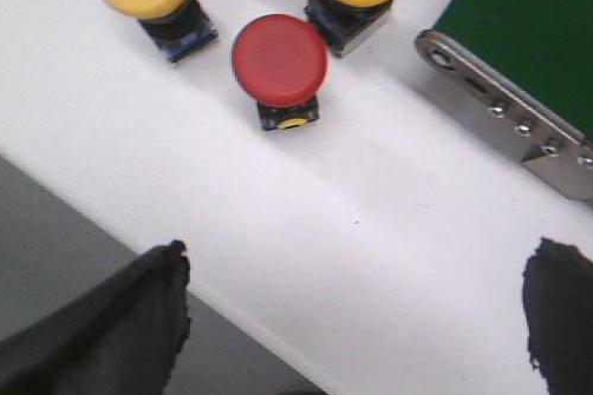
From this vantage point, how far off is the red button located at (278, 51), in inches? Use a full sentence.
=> Along the camera's viewing axis, the red button located at (278, 51) is 9.2 in out.
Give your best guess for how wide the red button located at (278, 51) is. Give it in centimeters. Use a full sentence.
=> The physical width of the red button located at (278, 51) comes out to 3.7 cm.
